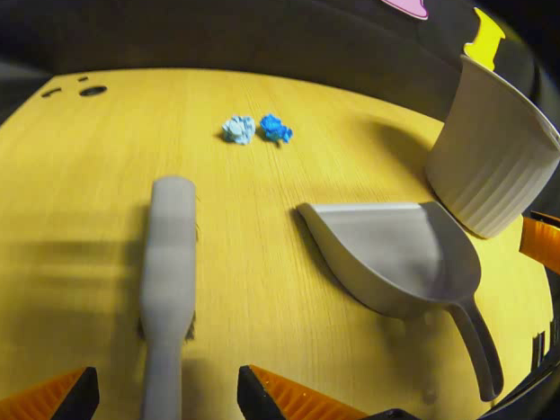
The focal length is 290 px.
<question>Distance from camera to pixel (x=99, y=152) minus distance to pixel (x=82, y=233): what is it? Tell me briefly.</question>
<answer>From the viewpoint, pixel (x=99, y=152) is farther than pixel (x=82, y=233) by approximately 0.080m.</answer>
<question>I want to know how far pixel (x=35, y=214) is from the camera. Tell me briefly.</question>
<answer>Looking through the camera, pixel (x=35, y=214) is about 0.197m away.</answer>
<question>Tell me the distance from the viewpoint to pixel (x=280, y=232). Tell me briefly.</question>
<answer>The estimated depth of pixel (x=280, y=232) from the camera is 0.262m.</answer>
